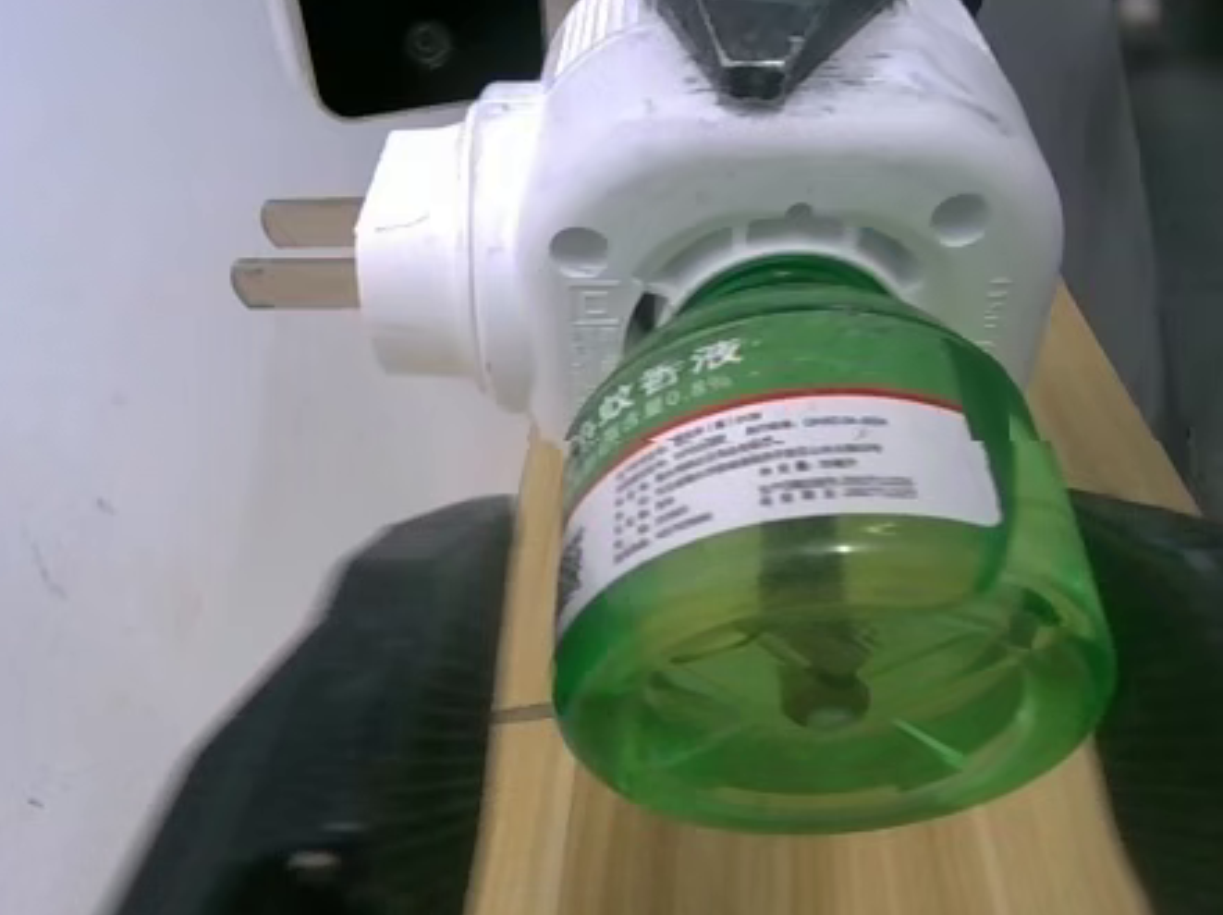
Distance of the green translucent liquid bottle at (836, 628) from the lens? Close to 2.9 inches.
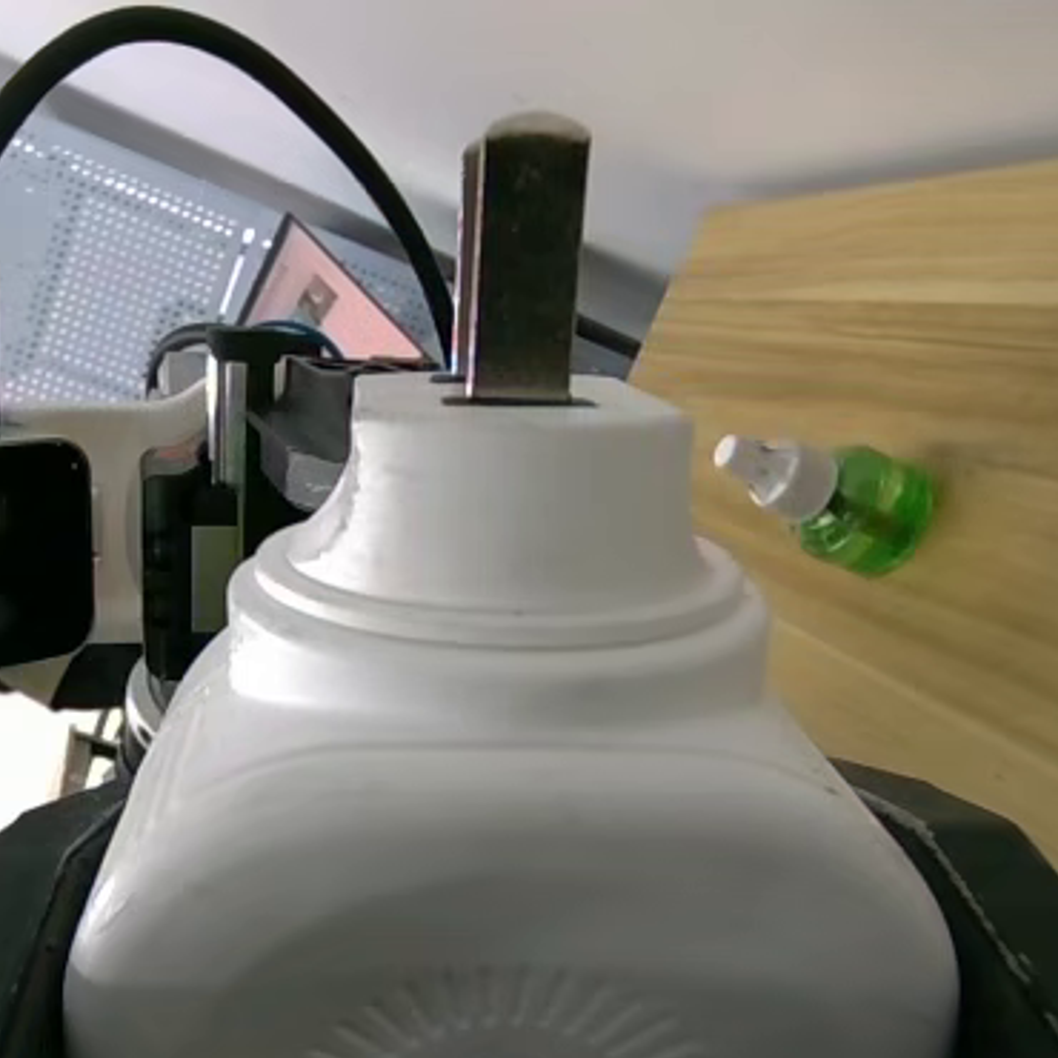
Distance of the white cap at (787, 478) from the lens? Close to 15.1 inches.
